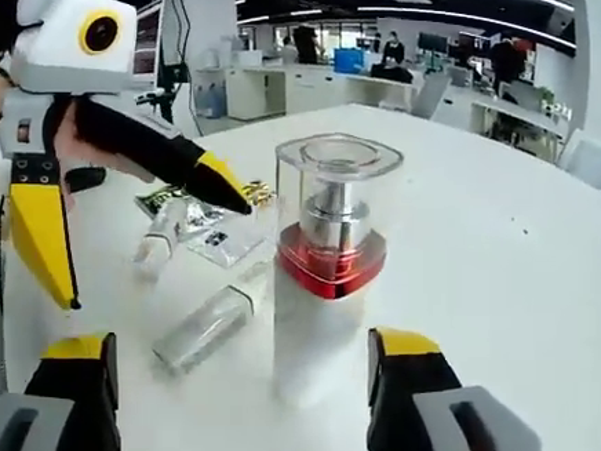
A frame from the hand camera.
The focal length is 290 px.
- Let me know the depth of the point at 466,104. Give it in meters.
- 1.833 m, roughly.
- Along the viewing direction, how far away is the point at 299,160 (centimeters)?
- It's roughly 9.3 cm from the lens.
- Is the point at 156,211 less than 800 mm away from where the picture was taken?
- yep
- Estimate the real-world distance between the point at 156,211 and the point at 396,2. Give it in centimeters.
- ~643.9 cm
